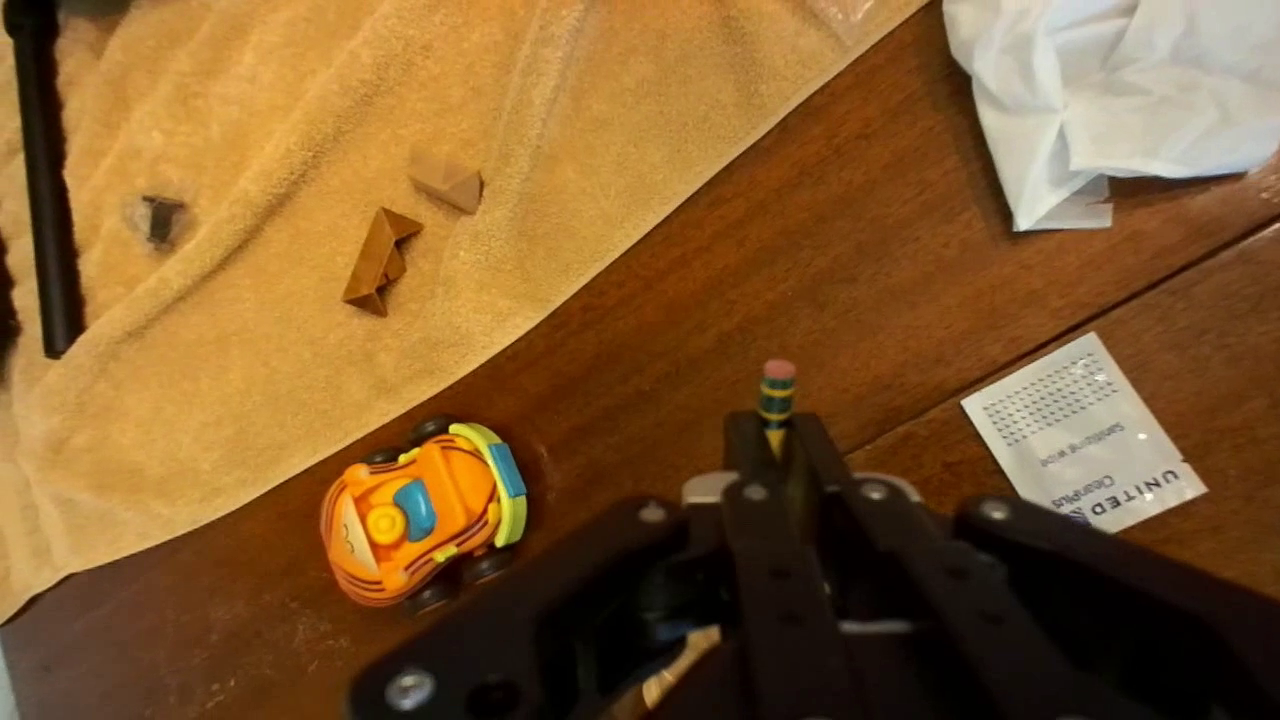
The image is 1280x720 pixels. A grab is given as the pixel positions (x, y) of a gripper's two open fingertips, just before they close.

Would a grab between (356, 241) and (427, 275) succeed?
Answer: Yes

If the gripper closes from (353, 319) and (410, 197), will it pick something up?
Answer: Yes

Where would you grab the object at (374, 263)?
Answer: [[378, 329], [401, 196]]

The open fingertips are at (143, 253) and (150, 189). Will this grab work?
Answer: Yes

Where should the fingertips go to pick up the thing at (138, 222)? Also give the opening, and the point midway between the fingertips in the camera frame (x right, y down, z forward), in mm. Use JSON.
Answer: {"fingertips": [[149, 262], [159, 180]], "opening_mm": 60, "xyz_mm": [-352, -104, 527]}

